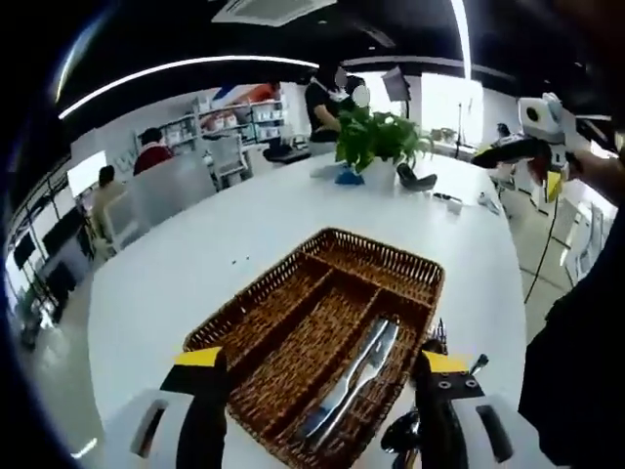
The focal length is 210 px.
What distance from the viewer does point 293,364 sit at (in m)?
0.186

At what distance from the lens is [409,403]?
5.82 inches

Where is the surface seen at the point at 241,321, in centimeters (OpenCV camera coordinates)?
(-9.8, 8.3, 22.3)

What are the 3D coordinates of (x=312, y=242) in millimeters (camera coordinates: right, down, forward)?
(-15, -13, 273)

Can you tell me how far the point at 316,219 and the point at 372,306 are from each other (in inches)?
7.28

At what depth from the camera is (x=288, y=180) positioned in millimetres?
455

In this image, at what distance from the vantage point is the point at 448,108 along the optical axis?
6.582 ft

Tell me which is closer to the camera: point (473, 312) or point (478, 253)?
point (473, 312)

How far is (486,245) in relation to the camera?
256 mm

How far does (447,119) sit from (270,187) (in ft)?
10.189

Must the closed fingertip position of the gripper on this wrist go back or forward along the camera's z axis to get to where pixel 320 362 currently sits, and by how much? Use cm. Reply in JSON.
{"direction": "forward", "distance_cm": 6.1}

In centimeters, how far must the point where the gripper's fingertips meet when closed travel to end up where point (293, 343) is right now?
9.6

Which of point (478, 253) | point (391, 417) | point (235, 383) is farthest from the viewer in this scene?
point (478, 253)

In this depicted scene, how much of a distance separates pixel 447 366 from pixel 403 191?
0.355m

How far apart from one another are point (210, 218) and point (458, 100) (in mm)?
3317

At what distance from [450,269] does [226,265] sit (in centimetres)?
33.2

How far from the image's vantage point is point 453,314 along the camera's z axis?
20.1cm

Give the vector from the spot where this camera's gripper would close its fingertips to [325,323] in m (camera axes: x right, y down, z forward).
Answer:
(0.004, 0.027, 0.091)

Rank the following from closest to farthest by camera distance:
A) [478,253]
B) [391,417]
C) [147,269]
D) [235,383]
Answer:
[391,417] < [235,383] < [478,253] < [147,269]

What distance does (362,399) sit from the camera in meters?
0.156

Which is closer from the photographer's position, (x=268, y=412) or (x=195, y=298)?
(x=268, y=412)

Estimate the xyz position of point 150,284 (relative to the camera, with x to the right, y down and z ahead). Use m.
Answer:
(-0.337, 0.062, 0.292)

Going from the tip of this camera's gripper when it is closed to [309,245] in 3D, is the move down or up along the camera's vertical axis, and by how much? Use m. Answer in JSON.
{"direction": "up", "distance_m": 0.060}

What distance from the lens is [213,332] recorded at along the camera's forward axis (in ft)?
0.652

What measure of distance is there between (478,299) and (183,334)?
39.8 cm

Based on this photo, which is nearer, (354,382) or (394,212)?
(354,382)

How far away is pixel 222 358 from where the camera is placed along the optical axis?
0.307 feet
